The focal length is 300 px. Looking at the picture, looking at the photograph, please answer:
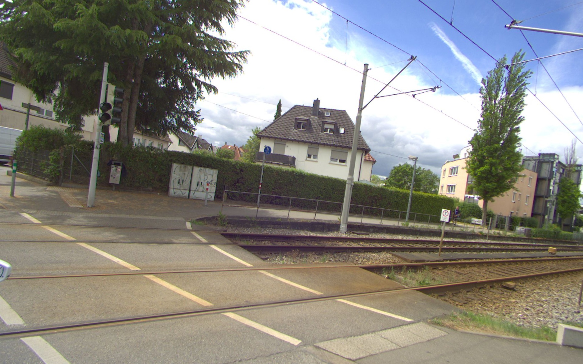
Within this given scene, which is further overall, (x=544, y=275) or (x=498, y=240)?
(x=498, y=240)

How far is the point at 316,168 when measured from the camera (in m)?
32.2

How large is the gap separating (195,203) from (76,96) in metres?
7.69

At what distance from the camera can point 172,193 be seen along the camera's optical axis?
12.8m

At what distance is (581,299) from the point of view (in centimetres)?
708

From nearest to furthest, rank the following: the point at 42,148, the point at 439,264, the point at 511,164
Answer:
the point at 439,264, the point at 42,148, the point at 511,164

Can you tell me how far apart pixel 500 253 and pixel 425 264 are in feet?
30.2

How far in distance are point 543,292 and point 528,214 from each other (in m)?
48.9

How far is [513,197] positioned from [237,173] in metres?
44.0

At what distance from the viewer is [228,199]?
14790mm

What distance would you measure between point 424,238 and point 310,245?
1028 centimetres

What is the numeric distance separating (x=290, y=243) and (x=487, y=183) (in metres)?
32.0

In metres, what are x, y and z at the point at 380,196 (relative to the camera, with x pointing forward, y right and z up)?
(20.61, 5.99, -0.38)

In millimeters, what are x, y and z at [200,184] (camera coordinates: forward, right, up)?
(13391, -4131, 238)

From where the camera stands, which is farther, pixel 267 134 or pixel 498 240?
pixel 267 134

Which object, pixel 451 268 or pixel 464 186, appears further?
pixel 464 186

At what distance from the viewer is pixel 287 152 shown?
107 ft

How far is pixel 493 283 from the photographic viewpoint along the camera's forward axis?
7859 millimetres

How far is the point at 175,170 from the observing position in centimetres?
1272

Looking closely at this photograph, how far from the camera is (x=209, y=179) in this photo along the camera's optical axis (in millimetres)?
13602

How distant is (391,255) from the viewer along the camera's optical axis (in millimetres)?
9623

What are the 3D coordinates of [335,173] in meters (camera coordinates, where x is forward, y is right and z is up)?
(31.94, 4.50, 1.67)

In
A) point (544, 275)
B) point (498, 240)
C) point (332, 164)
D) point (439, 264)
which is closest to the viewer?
point (439, 264)
